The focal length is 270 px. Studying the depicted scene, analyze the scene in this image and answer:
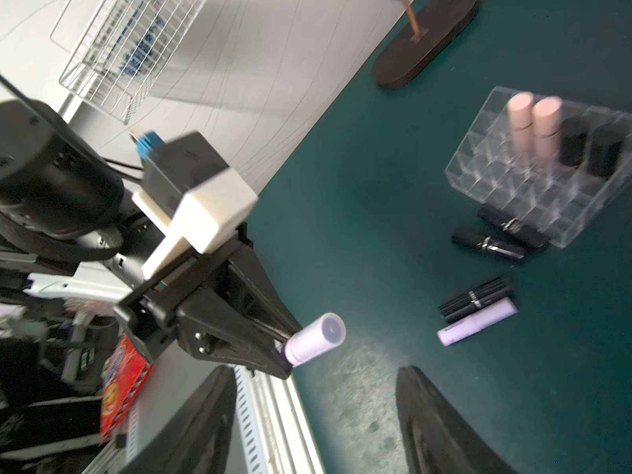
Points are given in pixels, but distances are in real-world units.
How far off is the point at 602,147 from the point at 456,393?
254mm

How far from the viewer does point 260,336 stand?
0.576 feet

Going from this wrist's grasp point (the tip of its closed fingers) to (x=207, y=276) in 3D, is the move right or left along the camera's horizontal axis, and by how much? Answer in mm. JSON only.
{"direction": "left", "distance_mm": 71}

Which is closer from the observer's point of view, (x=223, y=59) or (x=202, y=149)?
(x=202, y=149)

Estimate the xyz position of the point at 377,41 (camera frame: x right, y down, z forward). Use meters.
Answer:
(0.148, -0.440, 0.637)

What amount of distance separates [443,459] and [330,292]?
14.81 inches

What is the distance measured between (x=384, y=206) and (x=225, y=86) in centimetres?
41.4

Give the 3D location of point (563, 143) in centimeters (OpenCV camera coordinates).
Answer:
(22.3, -7.8, 24.4)

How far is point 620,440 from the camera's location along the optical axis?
224 mm

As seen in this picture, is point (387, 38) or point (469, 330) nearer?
point (469, 330)

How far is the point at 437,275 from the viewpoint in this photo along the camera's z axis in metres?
0.358

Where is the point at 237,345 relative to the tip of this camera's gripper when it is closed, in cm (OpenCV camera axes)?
(-5.0, 1.8, 7.9)

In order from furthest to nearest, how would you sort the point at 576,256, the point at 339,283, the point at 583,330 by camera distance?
the point at 339,283, the point at 576,256, the point at 583,330

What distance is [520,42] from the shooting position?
1.370 feet

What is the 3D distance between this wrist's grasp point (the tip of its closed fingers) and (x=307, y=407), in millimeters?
349

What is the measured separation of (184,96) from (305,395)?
1.883 feet

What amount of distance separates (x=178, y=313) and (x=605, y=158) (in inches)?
13.68

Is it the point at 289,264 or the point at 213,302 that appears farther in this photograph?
the point at 289,264

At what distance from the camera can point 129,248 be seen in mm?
201

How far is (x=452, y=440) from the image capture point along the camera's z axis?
70mm

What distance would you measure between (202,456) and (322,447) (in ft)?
1.202

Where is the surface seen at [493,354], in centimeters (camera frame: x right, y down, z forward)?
(19.1, 11.7, 29.3)

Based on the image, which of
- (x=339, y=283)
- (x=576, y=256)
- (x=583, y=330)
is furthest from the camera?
(x=339, y=283)

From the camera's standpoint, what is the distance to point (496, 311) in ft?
0.965

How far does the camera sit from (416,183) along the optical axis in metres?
0.432

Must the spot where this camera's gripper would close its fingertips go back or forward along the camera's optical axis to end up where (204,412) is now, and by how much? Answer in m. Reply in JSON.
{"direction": "back", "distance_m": 0.027}

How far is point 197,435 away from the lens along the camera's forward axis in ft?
0.206
